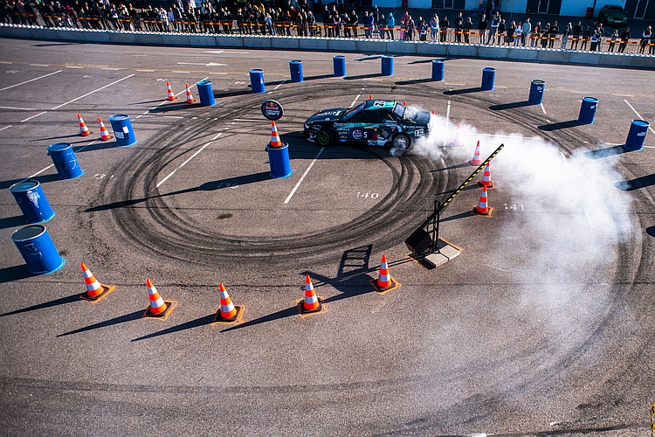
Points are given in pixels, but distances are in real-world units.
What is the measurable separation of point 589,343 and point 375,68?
19.5 meters

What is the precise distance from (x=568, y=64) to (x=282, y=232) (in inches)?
882

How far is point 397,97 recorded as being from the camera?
1859cm

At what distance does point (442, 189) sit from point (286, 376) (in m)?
7.10

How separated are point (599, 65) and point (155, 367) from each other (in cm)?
2722

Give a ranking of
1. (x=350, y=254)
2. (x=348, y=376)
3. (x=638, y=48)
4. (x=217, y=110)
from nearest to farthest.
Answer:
(x=348, y=376) < (x=350, y=254) < (x=217, y=110) < (x=638, y=48)

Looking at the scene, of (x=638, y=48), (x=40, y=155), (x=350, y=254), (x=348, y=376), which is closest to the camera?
(x=348, y=376)

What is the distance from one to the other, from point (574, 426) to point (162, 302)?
22.8ft

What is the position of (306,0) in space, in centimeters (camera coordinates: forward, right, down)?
(3891, -201, -2042)

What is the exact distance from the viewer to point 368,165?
1303 centimetres

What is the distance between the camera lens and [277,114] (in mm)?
14320

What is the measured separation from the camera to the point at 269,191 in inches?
461

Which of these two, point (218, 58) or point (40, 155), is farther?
point (218, 58)

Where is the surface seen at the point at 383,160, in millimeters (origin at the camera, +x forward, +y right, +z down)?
(13320, 1807, -1863)

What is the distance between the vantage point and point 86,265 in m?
9.22

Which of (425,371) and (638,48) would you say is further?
(638,48)

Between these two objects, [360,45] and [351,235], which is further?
[360,45]

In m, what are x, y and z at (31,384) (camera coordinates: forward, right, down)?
(6.57, -4.69, 2.62)

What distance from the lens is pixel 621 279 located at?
8.21 meters

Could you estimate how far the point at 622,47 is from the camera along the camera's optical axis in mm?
24219

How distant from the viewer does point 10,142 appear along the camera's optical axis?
617 inches

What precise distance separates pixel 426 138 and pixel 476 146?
1822 mm

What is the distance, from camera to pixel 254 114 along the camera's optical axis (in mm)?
17500
